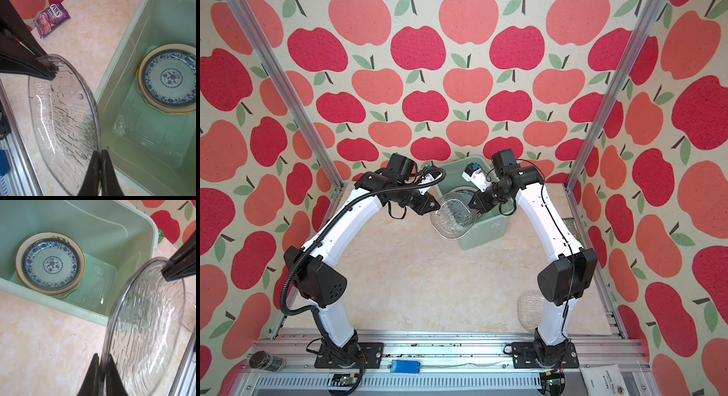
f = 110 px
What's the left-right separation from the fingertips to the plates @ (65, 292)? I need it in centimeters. 9.9 left
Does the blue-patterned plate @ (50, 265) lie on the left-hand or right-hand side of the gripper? left
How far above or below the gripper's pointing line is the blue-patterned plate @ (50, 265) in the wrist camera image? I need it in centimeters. 1.9 up
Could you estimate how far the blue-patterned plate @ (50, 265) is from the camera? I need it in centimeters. 31.7
